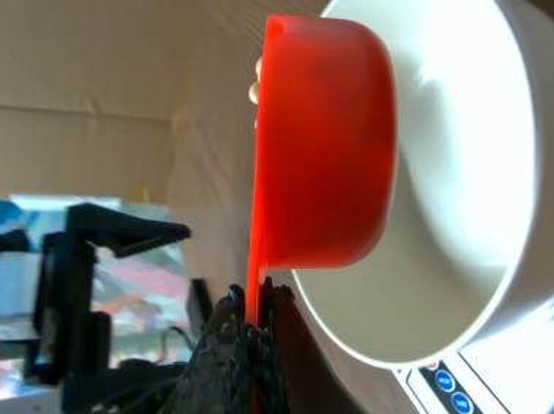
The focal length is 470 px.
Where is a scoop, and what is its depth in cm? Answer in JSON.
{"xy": [327, 111], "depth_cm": 9.3}
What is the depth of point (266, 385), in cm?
6.6
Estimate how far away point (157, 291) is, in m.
1.280
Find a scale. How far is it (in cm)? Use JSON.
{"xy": [515, 376], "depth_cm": 21.5}
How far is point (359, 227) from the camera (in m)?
0.096
